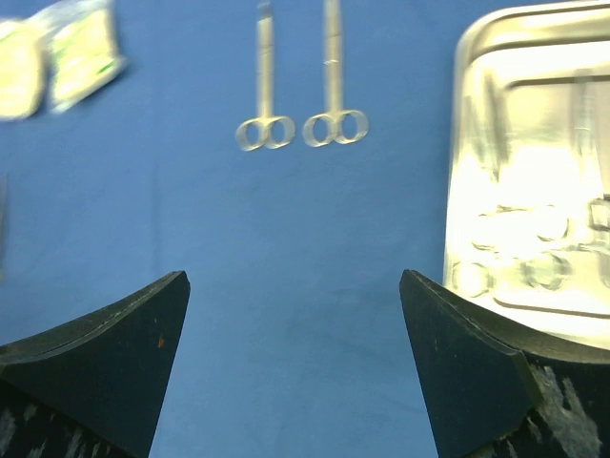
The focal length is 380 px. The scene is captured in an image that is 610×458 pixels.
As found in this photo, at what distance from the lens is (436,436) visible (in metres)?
0.113

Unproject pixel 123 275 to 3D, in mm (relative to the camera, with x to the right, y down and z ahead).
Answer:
(-195, 47, 395)

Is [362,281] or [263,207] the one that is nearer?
[362,281]

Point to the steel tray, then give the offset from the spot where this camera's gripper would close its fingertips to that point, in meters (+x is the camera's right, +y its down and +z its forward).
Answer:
(477, 143), offset (0.138, -0.088, 0.141)

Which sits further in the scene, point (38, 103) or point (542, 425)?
point (38, 103)

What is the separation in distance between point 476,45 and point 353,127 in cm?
11.4

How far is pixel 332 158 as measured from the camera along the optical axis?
1.073 feet

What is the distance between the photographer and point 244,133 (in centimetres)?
35.4

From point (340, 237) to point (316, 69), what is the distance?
0.497 feet

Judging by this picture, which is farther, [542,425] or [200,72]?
[200,72]

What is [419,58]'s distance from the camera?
306 millimetres

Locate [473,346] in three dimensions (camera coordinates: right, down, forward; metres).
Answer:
(0.038, 0.026, 0.085)

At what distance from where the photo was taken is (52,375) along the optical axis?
7.2 centimetres

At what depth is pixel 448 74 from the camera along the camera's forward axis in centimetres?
29.9

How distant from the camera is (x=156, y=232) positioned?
38.3cm

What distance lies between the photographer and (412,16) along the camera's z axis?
12.17 inches

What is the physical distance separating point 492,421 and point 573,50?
0.995 feet

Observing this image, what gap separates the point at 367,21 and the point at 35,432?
349 mm
